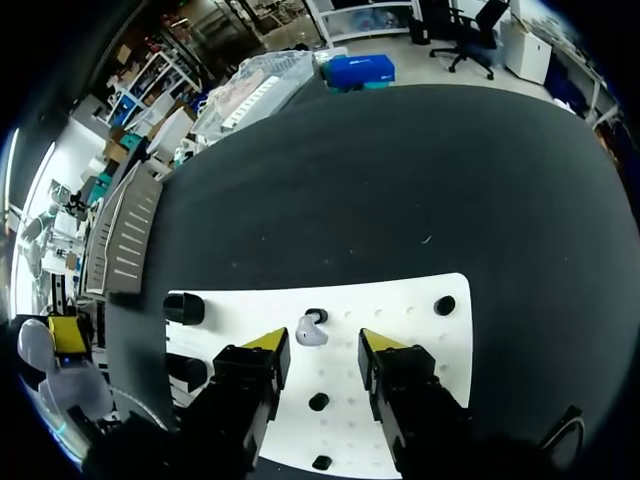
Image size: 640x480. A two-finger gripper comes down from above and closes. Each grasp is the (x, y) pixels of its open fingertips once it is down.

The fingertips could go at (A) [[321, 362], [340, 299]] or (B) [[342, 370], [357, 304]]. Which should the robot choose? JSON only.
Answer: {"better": "A", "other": "slips"}

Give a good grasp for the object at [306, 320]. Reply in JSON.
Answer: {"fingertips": [[286, 354], [361, 300]]}

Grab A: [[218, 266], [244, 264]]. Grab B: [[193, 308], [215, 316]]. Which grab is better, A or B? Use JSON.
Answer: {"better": "B", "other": "misses"}

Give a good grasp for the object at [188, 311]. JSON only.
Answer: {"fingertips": [[202, 284], [209, 334]]}

